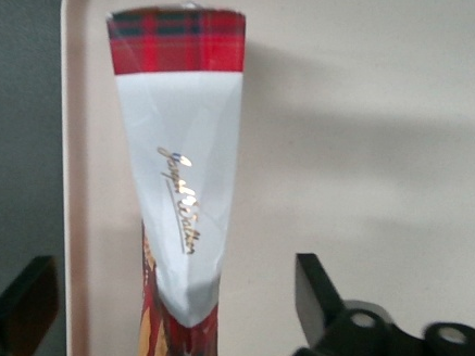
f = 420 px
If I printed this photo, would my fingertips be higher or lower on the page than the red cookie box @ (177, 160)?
lower
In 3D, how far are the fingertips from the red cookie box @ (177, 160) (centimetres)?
~6.4 cm
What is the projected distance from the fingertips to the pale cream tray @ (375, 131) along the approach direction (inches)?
~2.7 in
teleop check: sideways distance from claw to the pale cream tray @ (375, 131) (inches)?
right by 4.1 in
